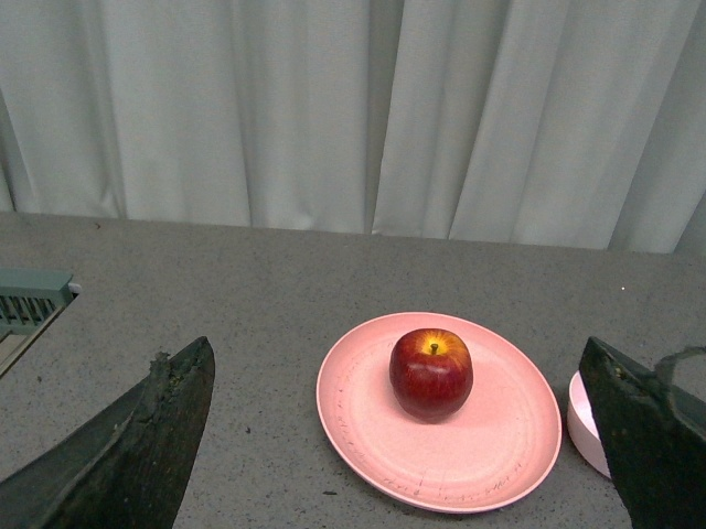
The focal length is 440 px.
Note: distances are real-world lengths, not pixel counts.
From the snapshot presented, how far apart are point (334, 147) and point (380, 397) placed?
375 mm

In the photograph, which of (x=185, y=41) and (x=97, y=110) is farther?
(x=97, y=110)

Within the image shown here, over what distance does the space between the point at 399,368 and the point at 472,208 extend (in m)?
0.376

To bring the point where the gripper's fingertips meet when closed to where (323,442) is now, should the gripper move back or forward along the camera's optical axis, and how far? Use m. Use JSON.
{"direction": "forward", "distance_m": 0.296}

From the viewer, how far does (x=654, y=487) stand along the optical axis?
0.077 metres

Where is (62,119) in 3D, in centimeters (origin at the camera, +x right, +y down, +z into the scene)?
(-42.5, -22.3, 64.0)

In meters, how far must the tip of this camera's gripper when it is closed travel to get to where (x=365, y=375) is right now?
0.366

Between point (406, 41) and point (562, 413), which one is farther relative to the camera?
point (406, 41)

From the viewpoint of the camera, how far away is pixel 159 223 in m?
0.723

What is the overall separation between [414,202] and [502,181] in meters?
0.135

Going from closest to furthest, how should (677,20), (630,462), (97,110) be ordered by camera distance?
(630,462) → (677,20) → (97,110)

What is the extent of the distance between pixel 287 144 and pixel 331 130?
72 mm

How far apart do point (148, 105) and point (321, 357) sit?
1.451ft

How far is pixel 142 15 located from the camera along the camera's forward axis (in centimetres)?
56.2

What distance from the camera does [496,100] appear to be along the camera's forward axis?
0.588m

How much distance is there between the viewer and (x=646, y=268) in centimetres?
69.2

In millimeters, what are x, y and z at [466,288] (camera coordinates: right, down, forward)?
(159, 24, 614)

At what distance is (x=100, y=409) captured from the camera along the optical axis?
416 millimetres

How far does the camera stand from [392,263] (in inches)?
25.71

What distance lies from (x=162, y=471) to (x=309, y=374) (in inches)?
15.61

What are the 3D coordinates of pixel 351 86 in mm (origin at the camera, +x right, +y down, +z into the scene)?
(-1, -251, 595)

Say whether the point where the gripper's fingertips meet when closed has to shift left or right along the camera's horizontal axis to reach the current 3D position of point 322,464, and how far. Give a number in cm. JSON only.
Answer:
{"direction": "left", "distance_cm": 3.6}

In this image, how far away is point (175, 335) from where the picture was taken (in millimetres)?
506

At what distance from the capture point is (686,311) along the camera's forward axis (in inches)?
23.70

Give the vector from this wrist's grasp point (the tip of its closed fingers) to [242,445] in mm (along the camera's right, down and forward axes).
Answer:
(-108, 137, 289)

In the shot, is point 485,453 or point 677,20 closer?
point 485,453

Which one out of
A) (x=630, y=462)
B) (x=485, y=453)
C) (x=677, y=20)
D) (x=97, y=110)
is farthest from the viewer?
(x=97, y=110)
